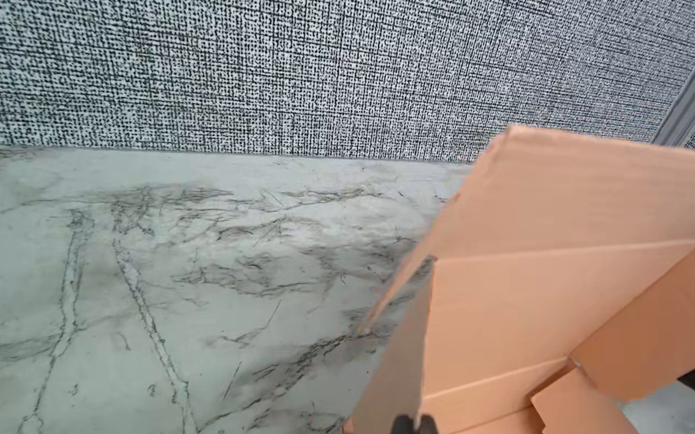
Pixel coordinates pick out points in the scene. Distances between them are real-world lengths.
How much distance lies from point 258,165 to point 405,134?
19.3 cm

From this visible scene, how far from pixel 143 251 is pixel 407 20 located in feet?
1.09

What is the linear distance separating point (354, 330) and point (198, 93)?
0.945 feet

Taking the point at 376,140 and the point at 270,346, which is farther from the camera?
the point at 376,140

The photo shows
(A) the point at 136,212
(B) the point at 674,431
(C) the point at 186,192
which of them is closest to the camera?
(B) the point at 674,431

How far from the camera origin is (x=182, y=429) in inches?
7.88

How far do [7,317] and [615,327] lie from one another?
328 mm

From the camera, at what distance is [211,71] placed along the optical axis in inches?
15.77

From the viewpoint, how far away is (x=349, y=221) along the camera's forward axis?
34.4 centimetres

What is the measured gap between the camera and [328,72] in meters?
0.42

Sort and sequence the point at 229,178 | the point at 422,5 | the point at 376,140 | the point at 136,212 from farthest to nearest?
the point at 376,140 > the point at 422,5 > the point at 229,178 > the point at 136,212

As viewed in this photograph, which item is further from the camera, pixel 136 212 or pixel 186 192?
pixel 186 192

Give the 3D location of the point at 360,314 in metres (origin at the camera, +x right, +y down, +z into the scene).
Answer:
(0.012, 0.066, 0.265)

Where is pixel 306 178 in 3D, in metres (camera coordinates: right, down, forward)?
(-0.037, -0.035, 0.389)

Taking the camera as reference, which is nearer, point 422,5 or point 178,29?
point 178,29

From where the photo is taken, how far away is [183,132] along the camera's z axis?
0.42m

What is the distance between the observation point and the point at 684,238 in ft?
0.40

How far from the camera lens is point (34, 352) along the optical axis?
0.739 feet

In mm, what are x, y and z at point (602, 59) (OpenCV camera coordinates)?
(373, -215, 486)

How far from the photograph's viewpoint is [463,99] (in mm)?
474

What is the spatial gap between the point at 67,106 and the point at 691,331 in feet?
1.63

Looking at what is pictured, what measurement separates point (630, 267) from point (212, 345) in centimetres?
22.5

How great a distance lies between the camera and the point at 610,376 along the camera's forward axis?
170 millimetres
